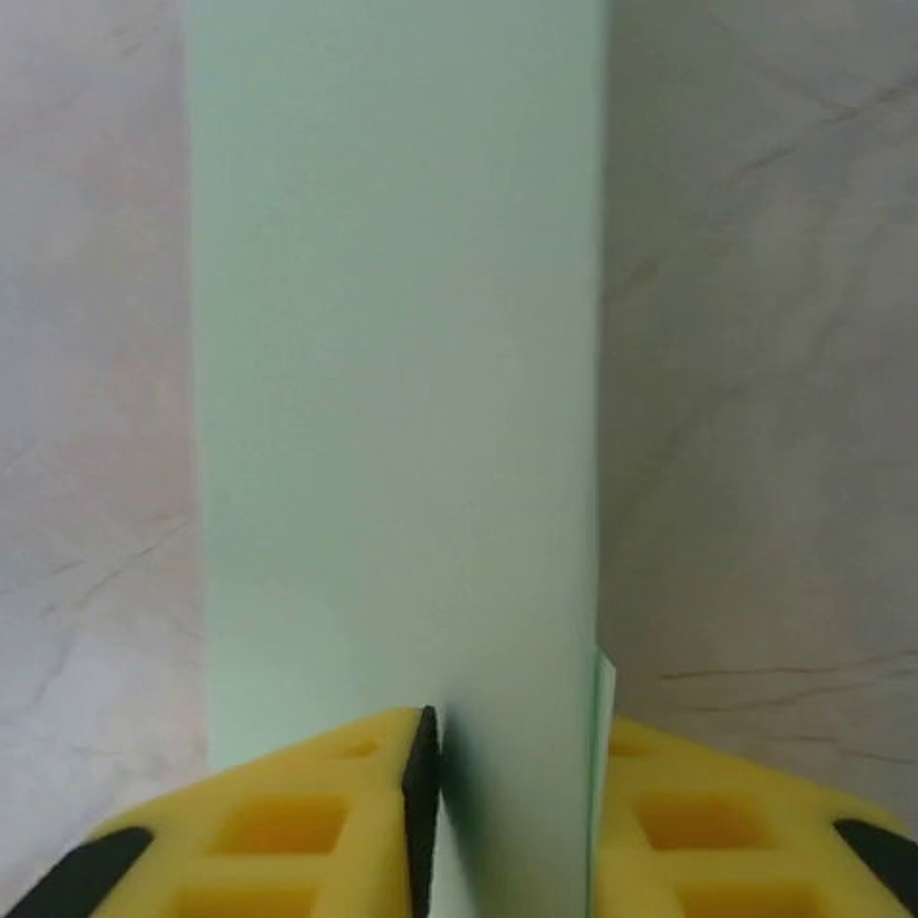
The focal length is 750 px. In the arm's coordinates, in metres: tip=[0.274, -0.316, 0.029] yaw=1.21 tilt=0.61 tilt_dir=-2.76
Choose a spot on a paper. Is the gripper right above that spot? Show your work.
Paper: at (398, 153)
Spot straight below the gripper: (488, 745)
Gap right in the image ≈ -0.016 m
Gap up in the image ≈ 0.077 m
Image right, in the arm's axes = (cos(yaw), sin(yaw)) = (cos(1.21), sin(1.21)) = (0.353, 0.936)
Image up, in the arm's axes = (-sin(yaw), cos(yaw)) = (-0.936, 0.353)
Move = gap right * image right + gap up * image up = -0.016 * (0.353, 0.936) + 0.077 * (-0.936, 0.353) = (-0.078, 0.012) m
Goal = tip + move = (0.274, -0.316) + (-0.078, 0.012) = (0.196, -0.304) m
Distance to move = sqrt((-0.078)^2 + 0.012^2) = 0.079 m
Lined up (within 0.02 m)? 0.079 >= 0.02, so no
